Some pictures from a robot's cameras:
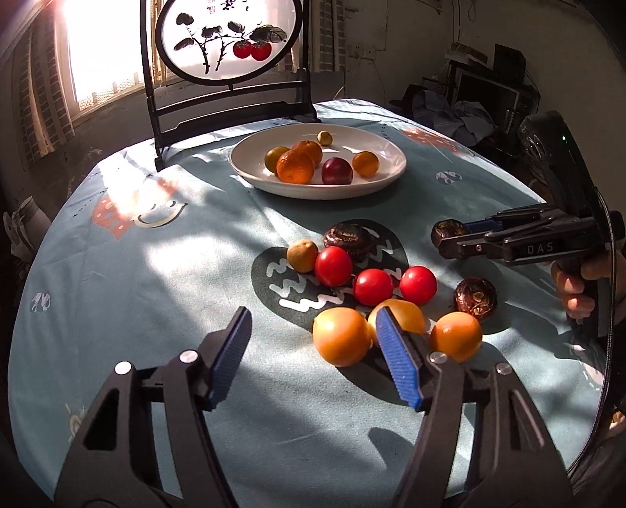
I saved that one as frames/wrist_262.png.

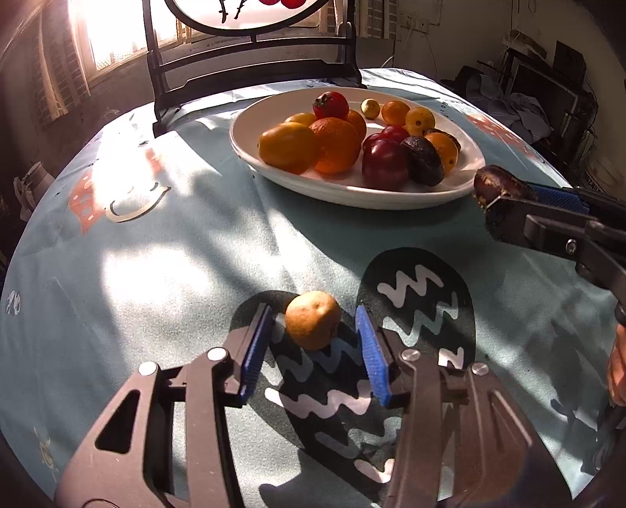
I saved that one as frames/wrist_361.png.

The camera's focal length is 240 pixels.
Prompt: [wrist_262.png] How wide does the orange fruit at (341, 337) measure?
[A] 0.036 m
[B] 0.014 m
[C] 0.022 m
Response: A

